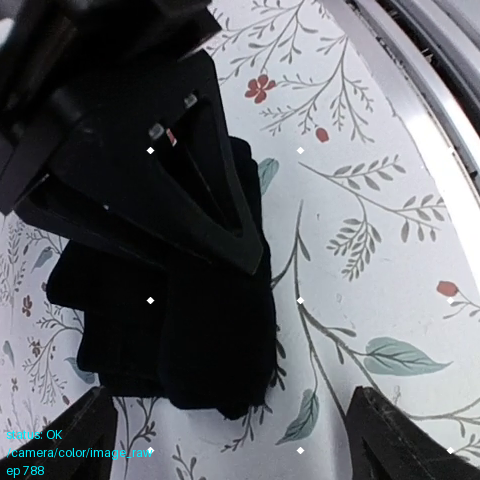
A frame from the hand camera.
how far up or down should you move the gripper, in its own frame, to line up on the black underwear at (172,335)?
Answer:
0.6 centimetres up
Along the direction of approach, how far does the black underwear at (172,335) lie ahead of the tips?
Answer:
2.7 centimetres
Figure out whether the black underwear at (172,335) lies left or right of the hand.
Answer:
left
